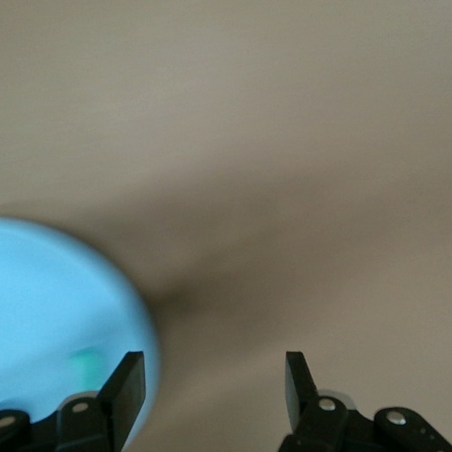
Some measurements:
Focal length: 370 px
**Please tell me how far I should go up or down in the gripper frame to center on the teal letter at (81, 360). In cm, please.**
4 centimeters down

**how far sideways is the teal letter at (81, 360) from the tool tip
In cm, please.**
10 centimeters to the left

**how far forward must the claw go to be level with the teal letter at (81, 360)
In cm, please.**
~8 centimeters

